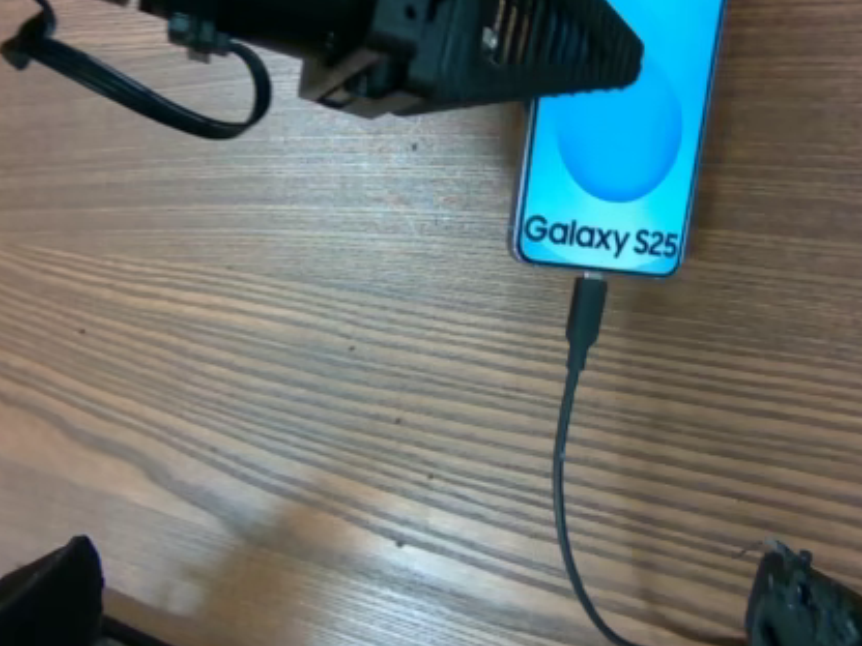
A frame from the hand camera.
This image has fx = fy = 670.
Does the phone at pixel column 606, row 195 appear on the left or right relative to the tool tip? Right.
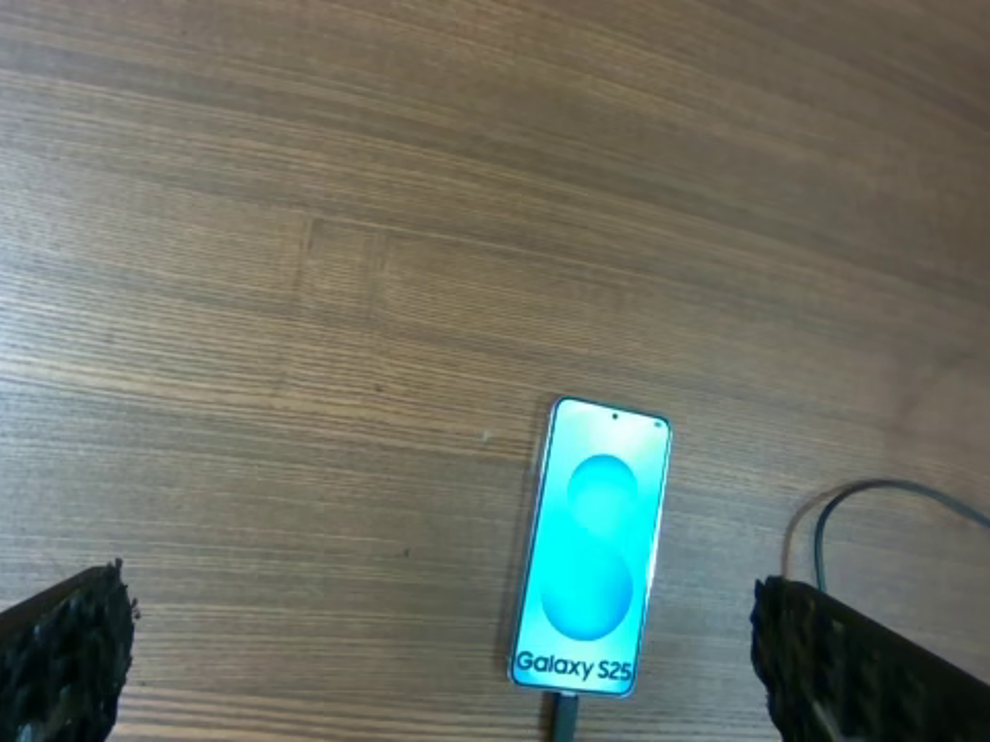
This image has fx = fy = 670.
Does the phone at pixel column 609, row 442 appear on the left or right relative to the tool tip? Right.
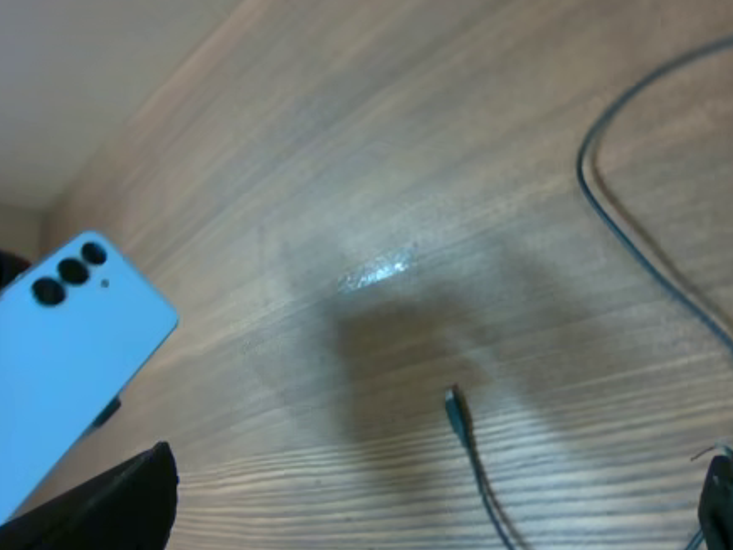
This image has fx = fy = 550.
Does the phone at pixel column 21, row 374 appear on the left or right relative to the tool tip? Left.
